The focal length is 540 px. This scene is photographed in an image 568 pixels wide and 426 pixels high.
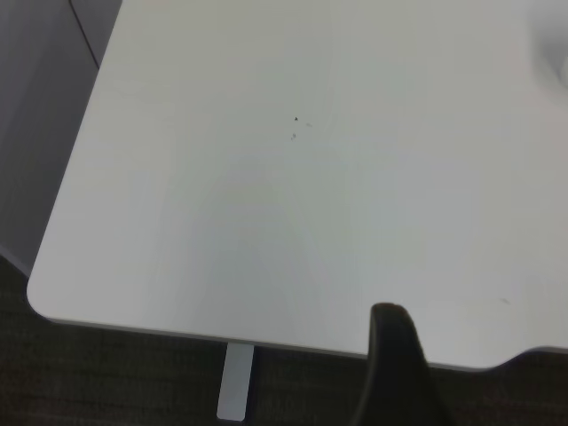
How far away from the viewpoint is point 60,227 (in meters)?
0.52

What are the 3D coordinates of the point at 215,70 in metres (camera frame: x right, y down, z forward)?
(-0.083, -0.166, 0.605)

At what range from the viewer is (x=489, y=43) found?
0.62 meters

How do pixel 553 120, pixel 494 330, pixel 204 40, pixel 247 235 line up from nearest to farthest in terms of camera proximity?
pixel 494 330
pixel 247 235
pixel 553 120
pixel 204 40

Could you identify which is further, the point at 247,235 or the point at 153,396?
the point at 153,396

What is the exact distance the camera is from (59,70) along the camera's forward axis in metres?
1.07

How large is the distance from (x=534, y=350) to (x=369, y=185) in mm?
207

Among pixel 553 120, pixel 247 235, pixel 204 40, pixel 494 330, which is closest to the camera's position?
pixel 494 330

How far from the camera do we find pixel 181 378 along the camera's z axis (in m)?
1.40

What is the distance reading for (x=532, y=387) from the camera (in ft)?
4.47

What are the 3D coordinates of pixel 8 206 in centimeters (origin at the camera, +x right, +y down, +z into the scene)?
(-48.0, -2.3, 93.7)

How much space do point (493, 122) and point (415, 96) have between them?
0.08 m

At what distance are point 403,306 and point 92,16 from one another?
1.01 m

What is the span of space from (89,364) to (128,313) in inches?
41.39

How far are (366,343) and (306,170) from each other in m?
0.18

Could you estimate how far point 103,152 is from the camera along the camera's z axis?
558 millimetres

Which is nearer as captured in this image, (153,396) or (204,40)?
(204,40)

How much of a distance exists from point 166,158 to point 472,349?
342 millimetres

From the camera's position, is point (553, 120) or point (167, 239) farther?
point (553, 120)

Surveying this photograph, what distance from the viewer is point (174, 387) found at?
1389 mm

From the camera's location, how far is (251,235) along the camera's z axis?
1.692 feet

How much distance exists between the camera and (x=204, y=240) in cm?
51.3

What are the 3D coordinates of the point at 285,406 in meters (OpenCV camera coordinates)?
(-0.012, 0.465, 1.360)
